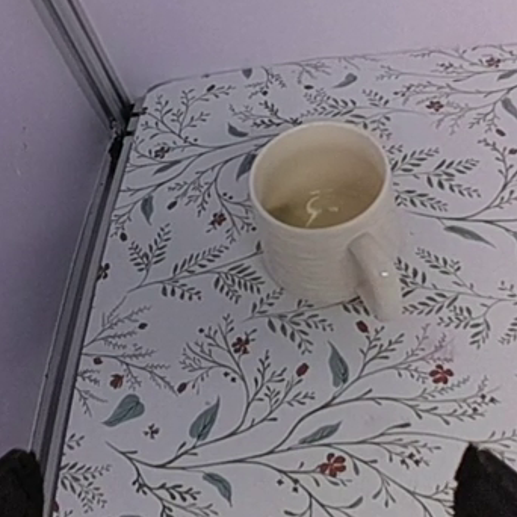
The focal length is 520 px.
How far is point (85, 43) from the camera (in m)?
0.49
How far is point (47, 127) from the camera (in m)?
0.46
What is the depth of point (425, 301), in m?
0.34
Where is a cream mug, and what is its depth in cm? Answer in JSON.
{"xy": [322, 203], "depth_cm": 37.8}
